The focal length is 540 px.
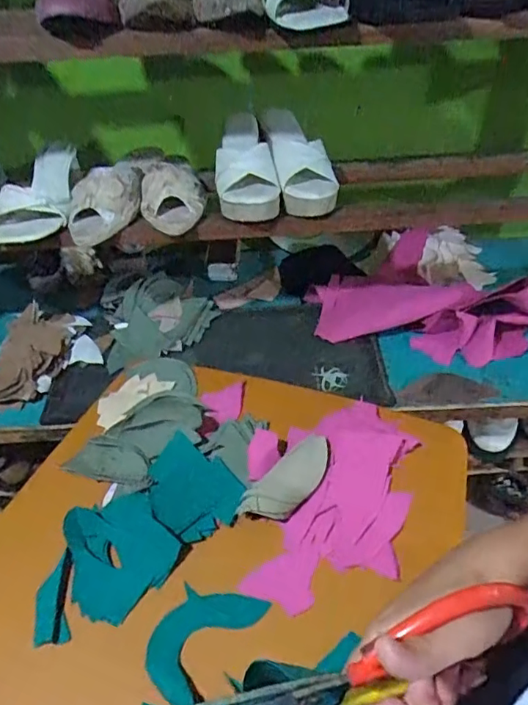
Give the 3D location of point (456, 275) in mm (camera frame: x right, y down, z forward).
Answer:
(377, -150, 1055)

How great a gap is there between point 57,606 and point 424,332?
26.99 inches

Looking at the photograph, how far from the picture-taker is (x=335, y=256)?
1.144 metres

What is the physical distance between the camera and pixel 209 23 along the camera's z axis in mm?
659

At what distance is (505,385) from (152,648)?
0.647m

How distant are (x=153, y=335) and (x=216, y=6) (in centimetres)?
51.8

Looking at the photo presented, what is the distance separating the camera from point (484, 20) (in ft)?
1.864

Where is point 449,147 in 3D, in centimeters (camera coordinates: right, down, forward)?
(37.7, -41.4, 109.2)

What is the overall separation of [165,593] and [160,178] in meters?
0.542

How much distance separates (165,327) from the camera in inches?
38.25

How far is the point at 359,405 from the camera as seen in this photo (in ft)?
2.255

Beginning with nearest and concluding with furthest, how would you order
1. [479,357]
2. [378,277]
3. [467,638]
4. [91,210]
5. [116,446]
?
[467,638], [116,446], [91,210], [479,357], [378,277]

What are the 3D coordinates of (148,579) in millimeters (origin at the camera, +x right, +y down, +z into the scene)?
(-115, 226, 538)

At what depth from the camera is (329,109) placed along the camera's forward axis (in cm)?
101.4

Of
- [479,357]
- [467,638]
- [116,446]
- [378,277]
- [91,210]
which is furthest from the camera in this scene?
[378,277]

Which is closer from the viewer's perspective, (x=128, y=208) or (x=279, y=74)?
(x=128, y=208)

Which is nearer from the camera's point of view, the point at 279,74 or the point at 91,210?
the point at 91,210

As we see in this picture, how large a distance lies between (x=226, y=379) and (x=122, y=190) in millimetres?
303

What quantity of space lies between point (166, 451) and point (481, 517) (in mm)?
1101

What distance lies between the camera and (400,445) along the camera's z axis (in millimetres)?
626

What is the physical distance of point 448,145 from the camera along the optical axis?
3.529 feet

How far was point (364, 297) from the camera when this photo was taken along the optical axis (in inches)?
38.21

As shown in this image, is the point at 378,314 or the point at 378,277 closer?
the point at 378,314
